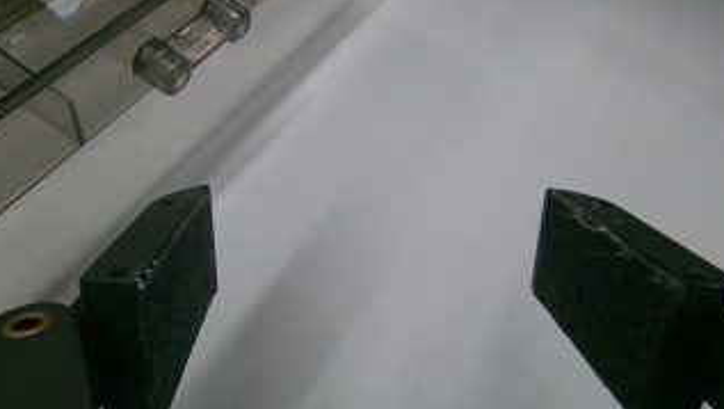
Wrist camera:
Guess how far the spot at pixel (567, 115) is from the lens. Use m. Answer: 0.216 m.
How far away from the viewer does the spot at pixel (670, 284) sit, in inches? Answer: 2.8 in.
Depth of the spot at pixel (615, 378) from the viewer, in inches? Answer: 3.2 in.
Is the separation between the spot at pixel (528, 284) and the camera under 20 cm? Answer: Yes.
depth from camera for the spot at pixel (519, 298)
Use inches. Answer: 6.5 in.
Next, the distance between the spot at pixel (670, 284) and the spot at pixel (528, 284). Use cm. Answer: 10.1 cm.
